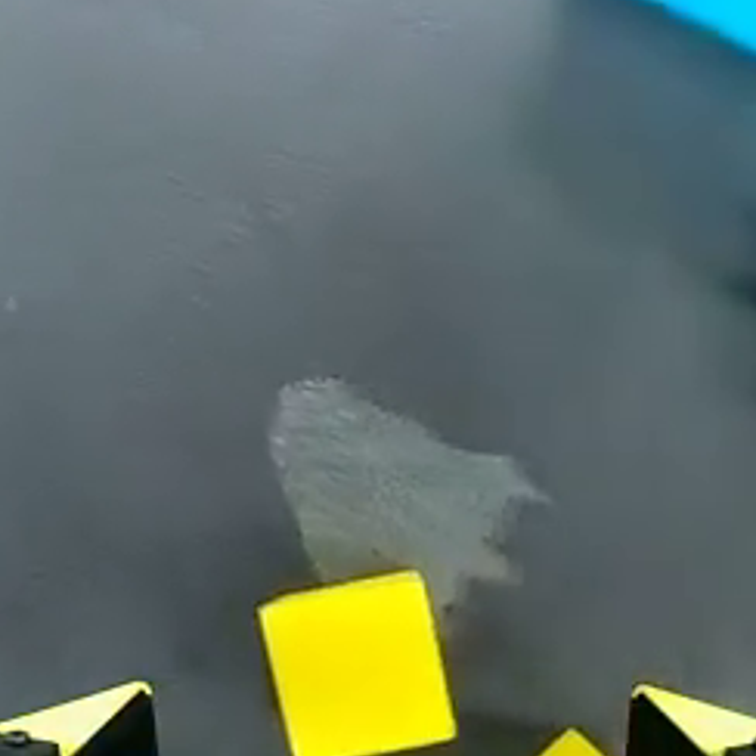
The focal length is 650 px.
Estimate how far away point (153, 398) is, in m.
0.147
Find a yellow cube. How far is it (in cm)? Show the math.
Location: (354, 655)
Edge pixels: (276, 687), (437, 653)
Size in the image = √((437 - 276)² + (687 - 653)²) = 165 px
Physical size ≈ 3.0 cm
Distance from the camera = focal length · physical size / size in the image = 650 · 3.0 / 165 = 11.8 cm
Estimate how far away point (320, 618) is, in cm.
11.5
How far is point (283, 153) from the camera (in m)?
0.154
